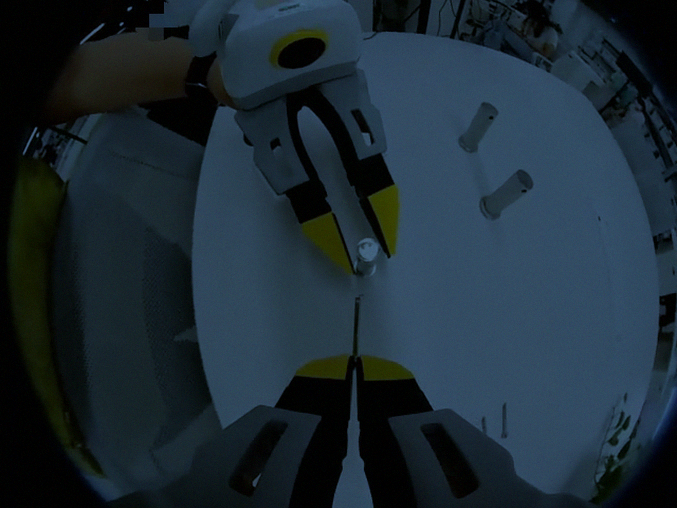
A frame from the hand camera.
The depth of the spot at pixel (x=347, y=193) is twenty centimetres.
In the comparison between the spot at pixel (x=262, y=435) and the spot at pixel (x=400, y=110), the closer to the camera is the spot at pixel (x=262, y=435).
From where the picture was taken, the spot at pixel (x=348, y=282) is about nineteen centimetres away.
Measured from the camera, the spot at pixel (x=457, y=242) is nineteen centimetres away.
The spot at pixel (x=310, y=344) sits eighteen centimetres from the camera.
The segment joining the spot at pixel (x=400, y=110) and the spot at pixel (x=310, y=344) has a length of twenty-seven centimetres.
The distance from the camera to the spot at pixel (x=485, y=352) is sixteen centimetres.
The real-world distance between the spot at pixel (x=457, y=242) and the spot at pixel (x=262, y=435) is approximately twenty centimetres.
